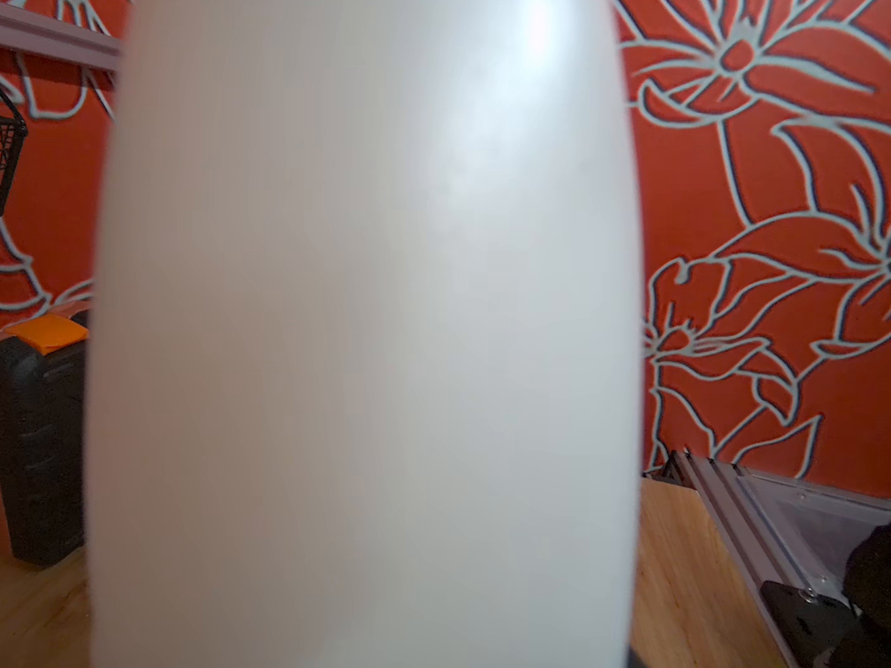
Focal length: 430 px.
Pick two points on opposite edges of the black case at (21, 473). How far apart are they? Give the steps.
Actual span ≈ 18.3 cm
Opposite edges: (20, 561), (25, 321)
Span in the image = √((25 − 20)² + (561 − 321)²) = 240 px
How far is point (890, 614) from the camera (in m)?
0.294
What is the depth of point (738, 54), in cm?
45.4
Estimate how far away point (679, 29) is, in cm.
46.1
